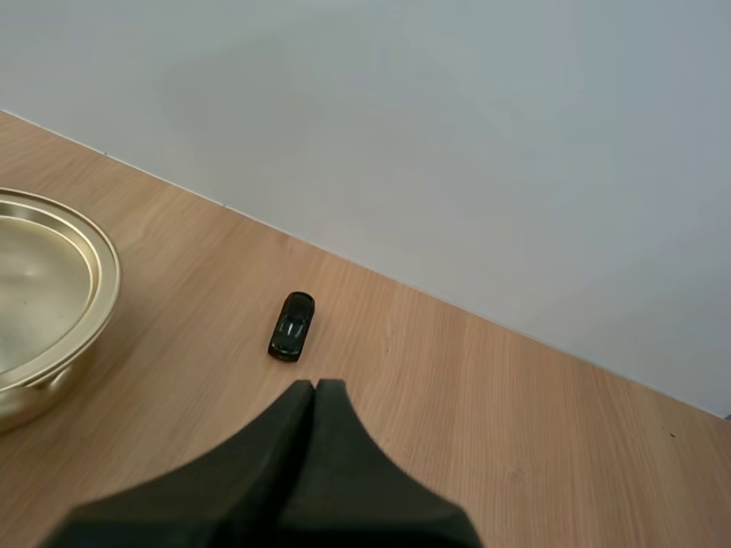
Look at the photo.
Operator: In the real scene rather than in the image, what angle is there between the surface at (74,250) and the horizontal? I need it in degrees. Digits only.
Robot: 13
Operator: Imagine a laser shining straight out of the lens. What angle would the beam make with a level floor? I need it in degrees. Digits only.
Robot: 42
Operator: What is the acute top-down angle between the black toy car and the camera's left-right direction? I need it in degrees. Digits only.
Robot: 81
